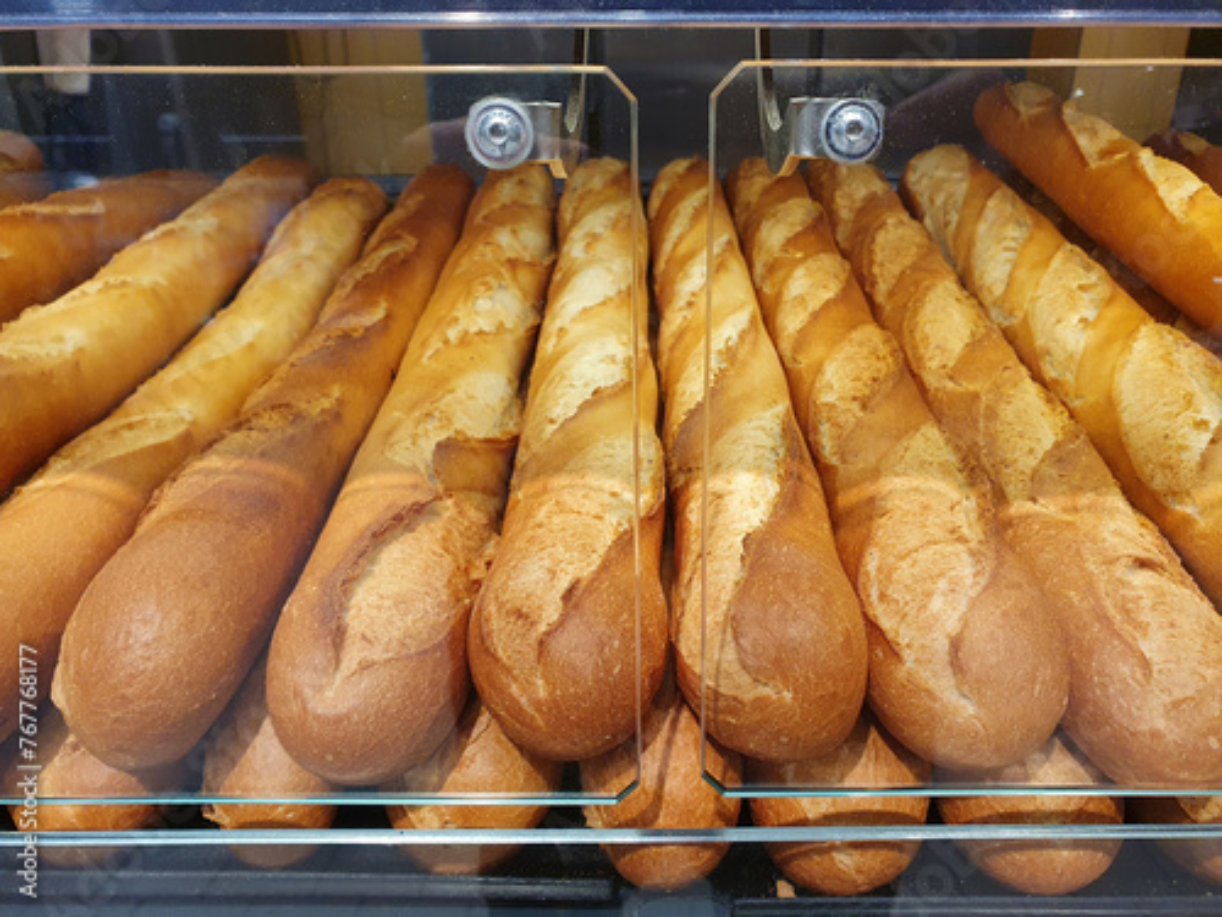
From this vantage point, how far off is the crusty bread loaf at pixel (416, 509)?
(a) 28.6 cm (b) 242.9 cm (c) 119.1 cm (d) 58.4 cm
d
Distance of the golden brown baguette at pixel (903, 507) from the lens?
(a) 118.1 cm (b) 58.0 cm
b
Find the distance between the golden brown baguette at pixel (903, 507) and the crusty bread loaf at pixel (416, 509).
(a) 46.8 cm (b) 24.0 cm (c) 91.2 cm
b
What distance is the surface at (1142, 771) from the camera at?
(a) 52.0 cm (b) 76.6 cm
a
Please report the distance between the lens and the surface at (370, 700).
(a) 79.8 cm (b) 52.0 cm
b
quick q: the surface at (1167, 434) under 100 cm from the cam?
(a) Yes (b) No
a
